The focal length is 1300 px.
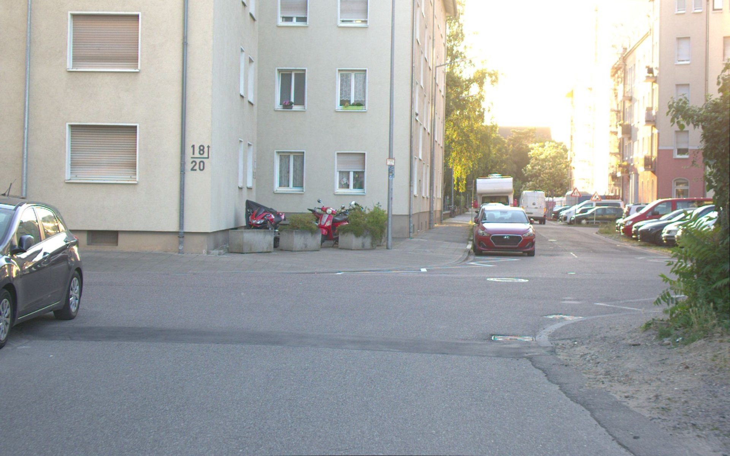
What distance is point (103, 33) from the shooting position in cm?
3265

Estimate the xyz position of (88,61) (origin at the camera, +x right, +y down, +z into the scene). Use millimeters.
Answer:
(-6874, -4030, 32680)

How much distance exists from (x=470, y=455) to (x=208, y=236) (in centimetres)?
2461

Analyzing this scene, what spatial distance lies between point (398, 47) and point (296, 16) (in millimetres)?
4060

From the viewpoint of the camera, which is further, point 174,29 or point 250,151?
point 250,151

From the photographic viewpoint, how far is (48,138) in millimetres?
32452

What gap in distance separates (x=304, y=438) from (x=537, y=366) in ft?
16.7

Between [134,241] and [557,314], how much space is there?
1630 cm

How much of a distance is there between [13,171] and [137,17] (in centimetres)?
493

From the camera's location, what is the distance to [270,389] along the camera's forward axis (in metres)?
11.0

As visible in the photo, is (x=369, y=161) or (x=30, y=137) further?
(x=369, y=161)

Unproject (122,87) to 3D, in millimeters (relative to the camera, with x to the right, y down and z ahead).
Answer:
(-5967, -3358, 32399)

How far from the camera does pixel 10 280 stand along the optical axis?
42.5 feet

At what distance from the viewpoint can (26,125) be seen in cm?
3248

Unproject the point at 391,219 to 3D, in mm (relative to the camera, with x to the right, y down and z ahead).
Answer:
(891, -106, 40606)

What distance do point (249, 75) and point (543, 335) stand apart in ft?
76.9

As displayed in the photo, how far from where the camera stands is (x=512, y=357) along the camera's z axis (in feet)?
46.0

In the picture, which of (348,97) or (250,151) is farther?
(348,97)

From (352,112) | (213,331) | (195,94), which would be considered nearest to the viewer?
(213,331)

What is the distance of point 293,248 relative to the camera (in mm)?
35450

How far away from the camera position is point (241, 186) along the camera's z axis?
120 feet

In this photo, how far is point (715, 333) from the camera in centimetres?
1351

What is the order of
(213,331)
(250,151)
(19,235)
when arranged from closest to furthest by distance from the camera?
(19,235) → (213,331) → (250,151)
